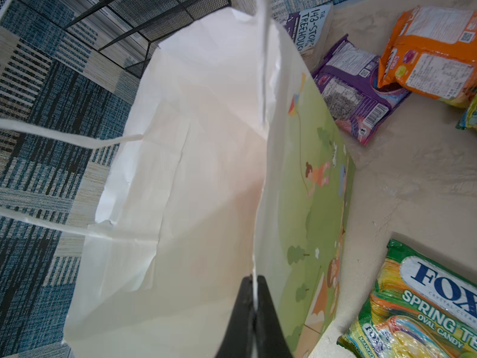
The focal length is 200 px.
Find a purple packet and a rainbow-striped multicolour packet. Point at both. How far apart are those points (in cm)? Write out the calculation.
Purple packet: at (361, 104), depth: about 30.7 cm
Rainbow-striped multicolour packet: at (427, 314), depth: about 21.2 cm
Offset across the image: about 23.8 cm
Depth offset = 30.7 - 21.2 = 9.5 cm
Straight-line distance = sqrt(offset across the image^2 + depth offset^2) = sqrt(23.8^2 + 9.5^2) = 25.6 cm
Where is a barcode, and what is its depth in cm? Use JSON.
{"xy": [379, 112], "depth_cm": 29.8}
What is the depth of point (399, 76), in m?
0.280
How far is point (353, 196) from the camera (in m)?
0.305
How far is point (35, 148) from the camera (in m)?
0.504
